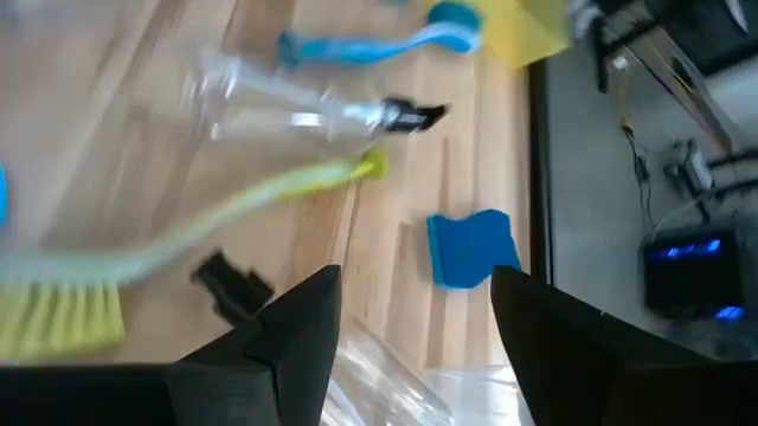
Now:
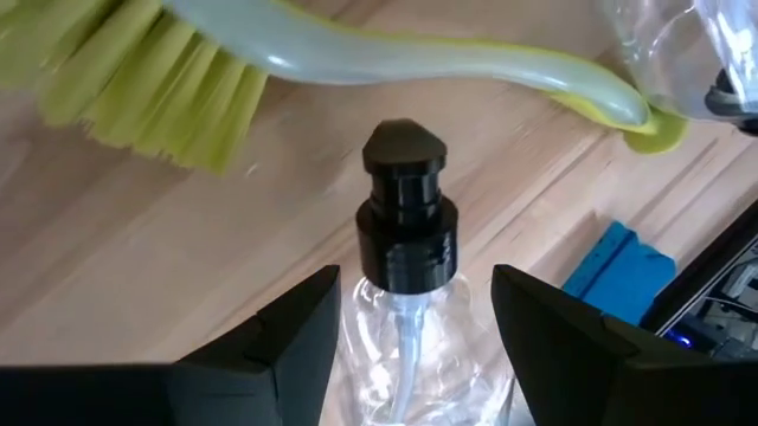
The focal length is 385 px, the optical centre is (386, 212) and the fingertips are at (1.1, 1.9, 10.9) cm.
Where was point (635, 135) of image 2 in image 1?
[371, 172]
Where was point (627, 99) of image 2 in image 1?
[332, 166]
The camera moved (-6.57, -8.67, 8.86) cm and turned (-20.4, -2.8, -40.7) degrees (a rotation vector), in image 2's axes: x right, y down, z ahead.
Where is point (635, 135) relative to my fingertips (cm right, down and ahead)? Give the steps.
Match in image 1: (371, 172)
Lens distortion: small
Corrected for the turn = (371, 172) rotated by (20.4, 2.8, 40.7) degrees = (471, 41)
Parallax in x = 471 - 635 = -164 px
Pixels from centre = 471 - 386 = 85 px
Depth = (focal length * move right - pixels from centre * move ahead) / parallax = (385 * (-6.57) - 85 * 8.86) / (-164) = (-2529.45 - 753.1) / (-164) = -3282.55 / (-164) = 20.0 cm
Right of the camera ~ 13.1 cm
Down from the camera ~ -4.1 cm
From the fingertips = (right, down, depth) - fingertips = (13.1, -4.1, 20.0) - (1.1, 1.9, 10.9) = (12.0, -6.0, 9.1) cm
Would the fingertips close on that exact spot? no
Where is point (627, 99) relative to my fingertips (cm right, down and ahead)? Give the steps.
Match in image 1: (332, 166)
Lens distortion: small
Corrected for the turn = (332, 166) rotated by (20.4, 2.8, 40.7) degrees = (443, 5)
Parallax in x = 443 - 627 = -184 px
Pixels from centre = 443 - 386 = 57 px
Depth = (focal length * move right - pixels from centre * move ahead) / parallax = (385 * (-6.57) - 57 * 8.86) / (-184) = (-2529.45 - 505.02) / (-184) = -3034.47 / (-184) = 16.5 cm
Right of the camera = (x - centre x) * depth / focal length = (627 - 386) * 16.5 / 385 = 10.3 cm
Down from the camera = (y - centre y) * depth / focal length = (99 - 212) * 16.5 / 385 = -4.8 cm
From the fingertips = (right, down, depth) - fingertips = (10.3, -4.8, 16.5) - (1.1, 1.9, 10.9) = (9.2, -6.7, 5.6) cm
Would the fingertips close on that exact spot? no
